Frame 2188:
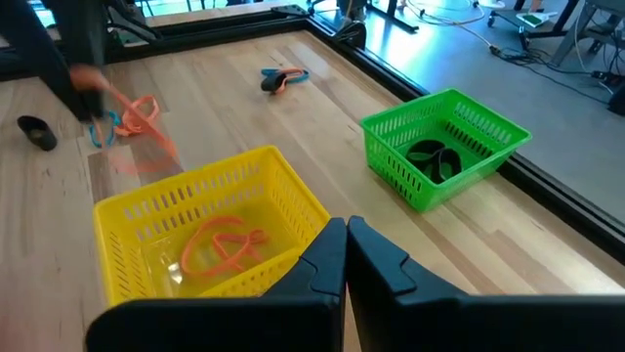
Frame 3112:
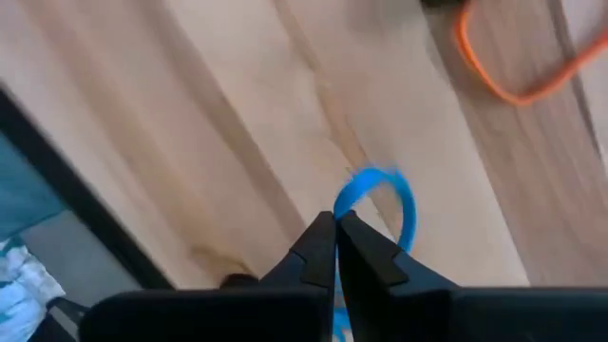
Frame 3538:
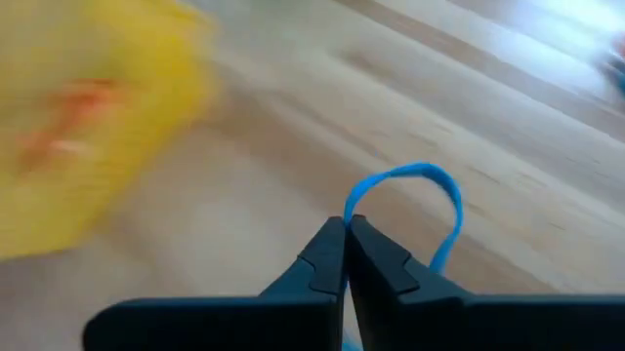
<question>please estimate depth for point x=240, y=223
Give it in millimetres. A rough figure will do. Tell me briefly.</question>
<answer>The depth is 183 millimetres.</answer>
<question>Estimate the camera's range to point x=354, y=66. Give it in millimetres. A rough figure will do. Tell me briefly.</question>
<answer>Roughly 215 millimetres from the viewpoint.</answer>
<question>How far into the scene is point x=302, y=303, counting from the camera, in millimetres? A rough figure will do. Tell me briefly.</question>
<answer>About 34 millimetres.</answer>
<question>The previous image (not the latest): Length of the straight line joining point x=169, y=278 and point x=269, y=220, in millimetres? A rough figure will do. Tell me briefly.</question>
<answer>Estimated: 77 millimetres.</answer>
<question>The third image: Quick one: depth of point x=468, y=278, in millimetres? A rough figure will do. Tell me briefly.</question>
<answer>About 167 millimetres from the camera.</answer>
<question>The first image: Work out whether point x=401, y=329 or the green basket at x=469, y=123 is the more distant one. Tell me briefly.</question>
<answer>The green basket at x=469, y=123 is further away.</answer>
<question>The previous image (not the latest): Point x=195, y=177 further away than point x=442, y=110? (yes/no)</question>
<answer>yes</answer>
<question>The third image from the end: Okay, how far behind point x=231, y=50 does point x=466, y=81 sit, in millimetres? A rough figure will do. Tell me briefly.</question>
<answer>Around 1778 millimetres deeper.</answer>
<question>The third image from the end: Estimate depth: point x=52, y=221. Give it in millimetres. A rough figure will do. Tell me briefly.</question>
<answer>The depth is 289 millimetres.</answer>
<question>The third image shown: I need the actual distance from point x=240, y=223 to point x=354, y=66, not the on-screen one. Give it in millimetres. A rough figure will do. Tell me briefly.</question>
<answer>My estimate is 128 millimetres.</answer>
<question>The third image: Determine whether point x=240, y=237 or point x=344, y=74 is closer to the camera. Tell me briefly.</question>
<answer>That would be point x=240, y=237.</answer>
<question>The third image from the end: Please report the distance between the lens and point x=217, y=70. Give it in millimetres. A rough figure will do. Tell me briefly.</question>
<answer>I'd say 503 millimetres.</answer>
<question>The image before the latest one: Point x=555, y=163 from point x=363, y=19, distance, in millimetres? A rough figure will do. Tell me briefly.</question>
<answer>102 millimetres</answer>
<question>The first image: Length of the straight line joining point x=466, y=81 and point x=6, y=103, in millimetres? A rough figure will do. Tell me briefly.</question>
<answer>Estimated: 2512 millimetres.</answer>
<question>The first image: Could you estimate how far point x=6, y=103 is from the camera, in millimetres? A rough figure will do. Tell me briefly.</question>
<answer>Its depth is about 411 millimetres.</answer>
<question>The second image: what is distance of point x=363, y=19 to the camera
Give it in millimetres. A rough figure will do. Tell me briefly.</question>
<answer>118 millimetres, roughly.</answer>
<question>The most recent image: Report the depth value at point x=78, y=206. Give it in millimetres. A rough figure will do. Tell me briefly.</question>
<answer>Estimated at 178 millimetres.</answer>
